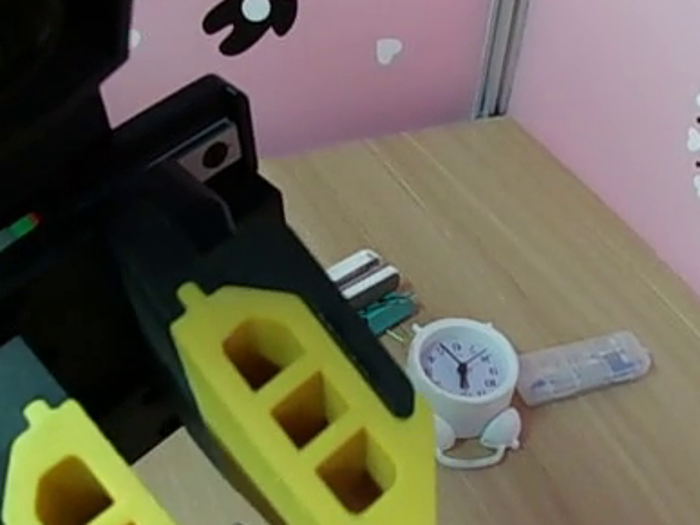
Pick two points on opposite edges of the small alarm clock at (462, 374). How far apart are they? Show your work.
Physical span ≈ 11.6 cm
Endpoints: (461, 319), (466, 467)
Span in pixels = √((466 − 461)² + (467 − 319)²) = 148 px
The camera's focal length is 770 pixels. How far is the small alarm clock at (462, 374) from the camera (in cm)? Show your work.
Distance = focal length × physical span / span in pixels = 770 × 11.6 / 148 = 60.4 cm
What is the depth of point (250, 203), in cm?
15.7
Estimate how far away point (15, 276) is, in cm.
11.9
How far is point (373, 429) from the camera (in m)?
0.12
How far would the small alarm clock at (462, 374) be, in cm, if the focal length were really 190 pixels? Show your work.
Distance = focal length × physical span / span in pixels = 190 × 11.6 / 148 = 14.9 cm
